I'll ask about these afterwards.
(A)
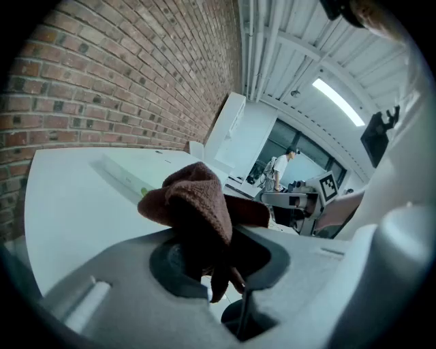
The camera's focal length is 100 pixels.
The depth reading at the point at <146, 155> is 56.3 cm.
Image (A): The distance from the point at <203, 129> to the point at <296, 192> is 147.7 cm.
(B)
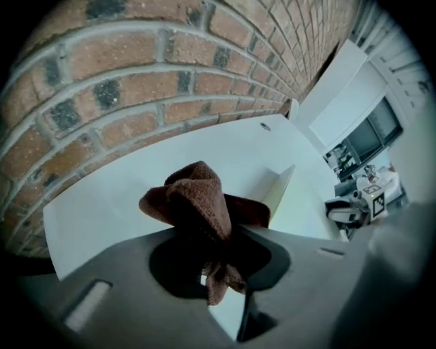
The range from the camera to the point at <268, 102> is 44.7 cm.
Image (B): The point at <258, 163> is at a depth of 26.8 cm.
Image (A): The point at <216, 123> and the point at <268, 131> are 178.9 cm apart.
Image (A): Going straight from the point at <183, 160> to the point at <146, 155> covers 31.7 cm.
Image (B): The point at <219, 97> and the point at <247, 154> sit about 16.6 cm from each other.
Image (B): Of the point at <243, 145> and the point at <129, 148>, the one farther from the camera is the point at <243, 145>.
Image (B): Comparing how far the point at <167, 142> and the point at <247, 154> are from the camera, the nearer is the point at <167, 142>.
